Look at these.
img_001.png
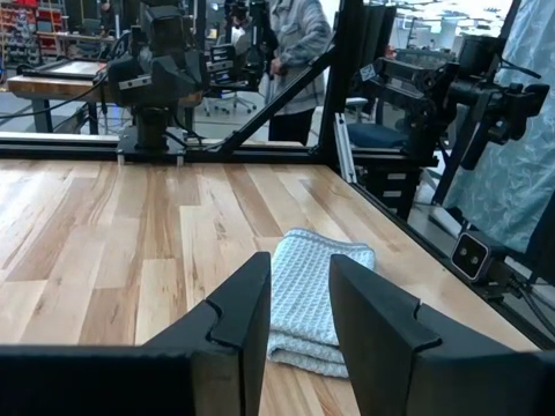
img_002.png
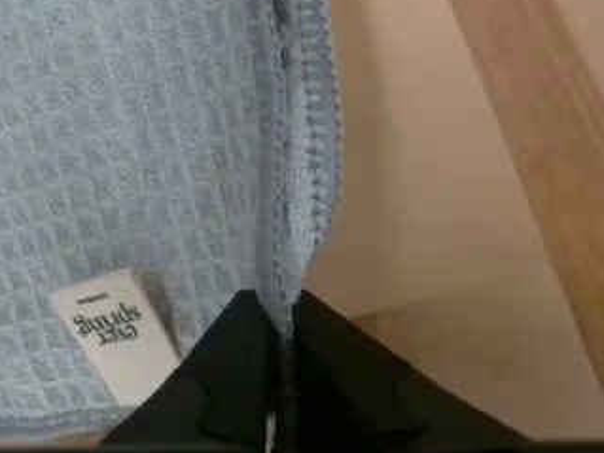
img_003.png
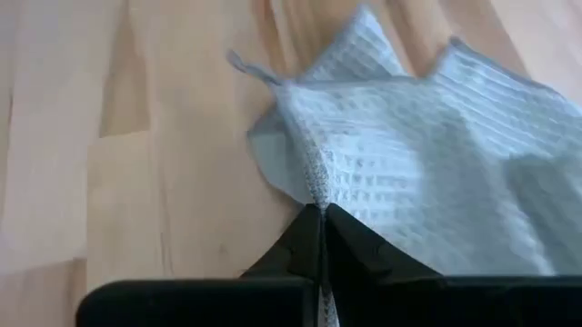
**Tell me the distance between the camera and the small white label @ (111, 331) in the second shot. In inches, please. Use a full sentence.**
The small white label @ (111, 331) in the second shot is at a depth of 5.6 inches.

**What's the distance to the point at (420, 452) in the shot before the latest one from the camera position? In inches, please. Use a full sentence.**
Looking through the camera, the point at (420, 452) in the shot before the latest one is about 2.2 inches away.

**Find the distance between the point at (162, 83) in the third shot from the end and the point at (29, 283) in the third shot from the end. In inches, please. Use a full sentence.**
The Euclidean distance from the point at (162, 83) in the third shot from the end to the point at (29, 283) in the third shot from the end measures 12.4 inches.

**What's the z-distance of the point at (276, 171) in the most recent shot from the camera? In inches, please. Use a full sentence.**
The point at (276, 171) in the most recent shot is at a depth of 7.1 inches.

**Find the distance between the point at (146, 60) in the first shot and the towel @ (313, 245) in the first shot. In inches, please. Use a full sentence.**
A string stretched from the point at (146, 60) in the first shot to the towel @ (313, 245) in the first shot would measure 14.3 inches.

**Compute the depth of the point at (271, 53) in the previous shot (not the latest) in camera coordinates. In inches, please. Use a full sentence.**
Seen from the camera, the point at (271, 53) in the previous shot (not the latest) lies at a depth of 4.5 inches.

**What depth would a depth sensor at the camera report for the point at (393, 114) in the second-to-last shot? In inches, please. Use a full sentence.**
The z-distance from the camera to the point at (393, 114) in the second-to-last shot is 4.2 inches.

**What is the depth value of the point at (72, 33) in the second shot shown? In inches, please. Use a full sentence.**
Seen from the camera, the point at (72, 33) in the second shot shown lies at a depth of 5.1 inches.

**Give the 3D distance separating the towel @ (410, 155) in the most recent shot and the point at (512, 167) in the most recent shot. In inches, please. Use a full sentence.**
From the towel @ (410, 155) in the most recent shot to the point at (512, 167) in the most recent shot it is 2.6 inches.

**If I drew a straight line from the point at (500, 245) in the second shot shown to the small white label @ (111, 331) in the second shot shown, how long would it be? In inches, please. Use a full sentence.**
The real-world distance between the point at (500, 245) in the second shot shown and the small white label @ (111, 331) in the second shot shown is approximately 3.5 inches.

